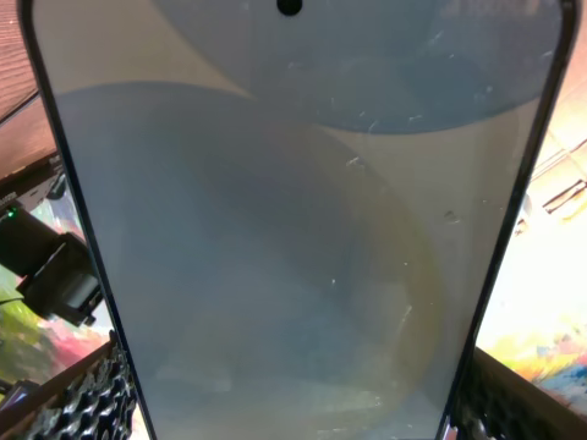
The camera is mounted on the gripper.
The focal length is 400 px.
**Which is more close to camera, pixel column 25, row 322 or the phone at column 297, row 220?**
the phone at column 297, row 220

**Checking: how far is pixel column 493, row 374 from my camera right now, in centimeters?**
about 7.6 centimeters

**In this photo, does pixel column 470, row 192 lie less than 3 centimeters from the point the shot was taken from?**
no

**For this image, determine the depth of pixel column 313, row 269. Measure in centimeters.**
about 7.3 centimeters

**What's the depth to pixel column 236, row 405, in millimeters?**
about 91 millimeters

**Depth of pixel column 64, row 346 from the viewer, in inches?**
about 55.6 inches

